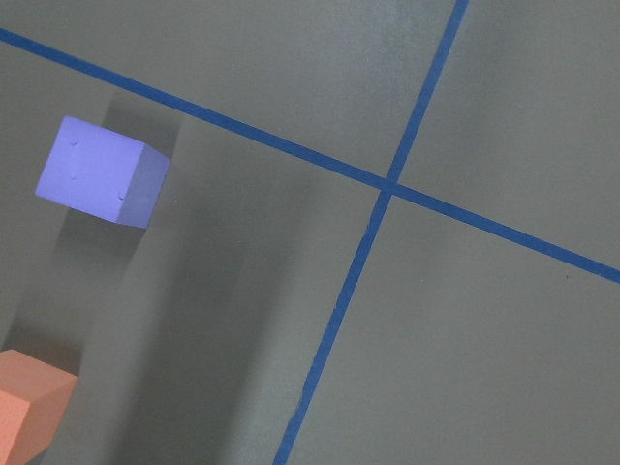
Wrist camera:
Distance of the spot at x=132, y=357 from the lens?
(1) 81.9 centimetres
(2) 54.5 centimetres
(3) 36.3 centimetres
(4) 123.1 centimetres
3

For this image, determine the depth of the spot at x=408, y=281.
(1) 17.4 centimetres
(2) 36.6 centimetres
2

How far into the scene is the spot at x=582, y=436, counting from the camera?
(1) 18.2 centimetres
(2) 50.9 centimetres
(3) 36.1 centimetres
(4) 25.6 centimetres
3

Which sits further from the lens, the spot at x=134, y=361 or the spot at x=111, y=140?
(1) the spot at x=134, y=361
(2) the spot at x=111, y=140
1

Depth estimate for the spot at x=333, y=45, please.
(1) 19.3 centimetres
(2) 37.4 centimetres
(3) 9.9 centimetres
2

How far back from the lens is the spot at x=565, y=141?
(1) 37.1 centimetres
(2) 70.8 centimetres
1

